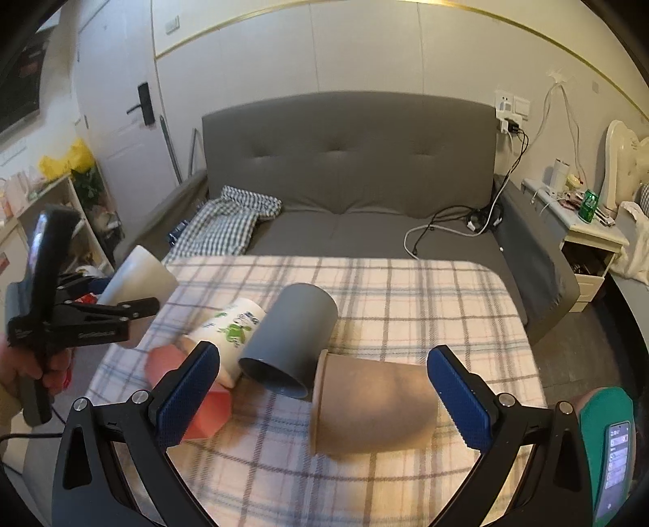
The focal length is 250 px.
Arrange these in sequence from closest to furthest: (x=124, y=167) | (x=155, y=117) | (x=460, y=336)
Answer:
(x=460, y=336) < (x=155, y=117) < (x=124, y=167)

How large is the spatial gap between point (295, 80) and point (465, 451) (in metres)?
1.10

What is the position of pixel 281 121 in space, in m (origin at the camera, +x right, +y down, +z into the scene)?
(-0.155, -0.544, 0.778)

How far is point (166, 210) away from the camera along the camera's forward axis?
2.612ft

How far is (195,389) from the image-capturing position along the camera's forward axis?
0.08 m

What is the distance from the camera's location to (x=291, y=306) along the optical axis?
0.23m

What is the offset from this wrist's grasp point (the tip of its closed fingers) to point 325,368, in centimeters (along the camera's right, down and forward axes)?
(0.0, 3.1, 3.5)

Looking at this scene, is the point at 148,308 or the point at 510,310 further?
the point at 510,310

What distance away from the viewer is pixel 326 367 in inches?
6.51

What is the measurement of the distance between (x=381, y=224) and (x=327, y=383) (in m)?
0.73

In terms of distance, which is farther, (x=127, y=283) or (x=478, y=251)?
(x=478, y=251)

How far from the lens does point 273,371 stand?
241 millimetres

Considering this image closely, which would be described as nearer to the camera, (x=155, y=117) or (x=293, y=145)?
(x=293, y=145)

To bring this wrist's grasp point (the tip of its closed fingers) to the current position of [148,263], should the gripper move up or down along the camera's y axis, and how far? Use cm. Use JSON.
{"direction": "up", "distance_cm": 4.5}

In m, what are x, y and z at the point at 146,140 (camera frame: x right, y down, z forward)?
(-0.994, -0.734, 0.982)

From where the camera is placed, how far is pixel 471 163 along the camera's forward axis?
27.64 inches

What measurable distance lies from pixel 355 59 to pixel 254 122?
1.475 ft

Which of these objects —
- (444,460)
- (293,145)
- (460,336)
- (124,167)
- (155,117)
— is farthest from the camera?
(124,167)

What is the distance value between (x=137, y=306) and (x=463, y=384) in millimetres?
250

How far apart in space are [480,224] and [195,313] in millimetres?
888

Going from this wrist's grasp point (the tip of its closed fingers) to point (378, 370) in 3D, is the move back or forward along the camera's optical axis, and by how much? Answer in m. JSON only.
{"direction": "forward", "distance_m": 0.038}

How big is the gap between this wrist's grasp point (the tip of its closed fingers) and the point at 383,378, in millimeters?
63

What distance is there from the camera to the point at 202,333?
21.1 cm

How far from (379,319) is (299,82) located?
91.8 cm

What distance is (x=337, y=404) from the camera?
0.14 metres

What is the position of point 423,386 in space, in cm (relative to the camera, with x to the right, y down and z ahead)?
(7.0, 8.1, 15.4)

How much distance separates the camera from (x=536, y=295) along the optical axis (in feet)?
1.54
